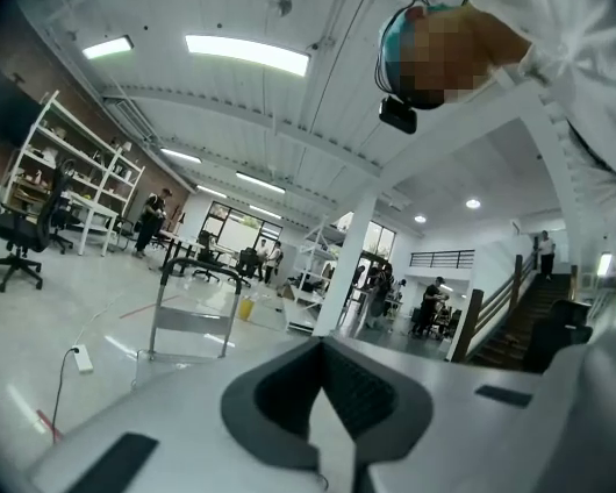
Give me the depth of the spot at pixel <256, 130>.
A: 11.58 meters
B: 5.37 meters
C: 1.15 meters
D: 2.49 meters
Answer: D
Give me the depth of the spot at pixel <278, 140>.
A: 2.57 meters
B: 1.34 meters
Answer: A
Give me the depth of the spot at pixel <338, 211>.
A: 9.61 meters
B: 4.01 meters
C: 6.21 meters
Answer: B
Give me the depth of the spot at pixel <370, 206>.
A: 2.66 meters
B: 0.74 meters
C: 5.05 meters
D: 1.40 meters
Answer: A
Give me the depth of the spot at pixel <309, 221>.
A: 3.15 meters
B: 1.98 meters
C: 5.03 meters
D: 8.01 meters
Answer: C
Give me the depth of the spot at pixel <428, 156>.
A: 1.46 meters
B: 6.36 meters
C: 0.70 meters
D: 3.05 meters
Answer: A
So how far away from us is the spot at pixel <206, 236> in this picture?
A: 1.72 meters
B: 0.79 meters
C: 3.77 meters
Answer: C
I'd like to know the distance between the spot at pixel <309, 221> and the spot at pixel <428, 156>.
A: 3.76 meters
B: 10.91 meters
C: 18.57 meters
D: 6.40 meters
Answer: A
